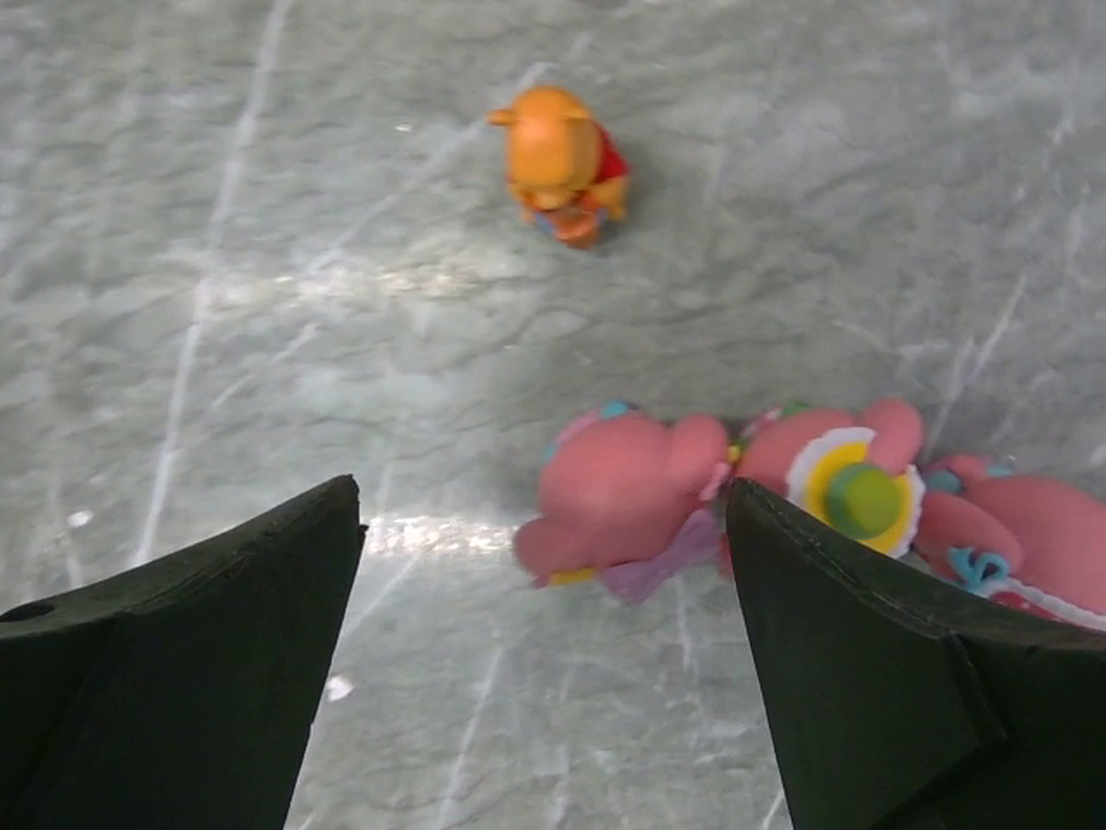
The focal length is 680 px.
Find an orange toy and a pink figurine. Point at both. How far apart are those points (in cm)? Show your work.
Orange toy: at (565, 163), depth ≈ 15.8 cm
Pink figurine: at (628, 488), depth ≈ 15.8 cm
Difference across the image ≈ 7.7 cm
Depth difference = 15.8 - 15.8 = 0.0 cm
Distance = sqrt(difference across the image^2 + depth difference^2) = sqrt(7.7^2 + 0.0^2) = 7.7 cm
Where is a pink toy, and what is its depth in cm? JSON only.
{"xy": [1020, 540], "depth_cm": 15.1}
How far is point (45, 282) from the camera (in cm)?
22.4
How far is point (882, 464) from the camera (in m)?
0.147
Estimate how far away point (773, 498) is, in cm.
12.8
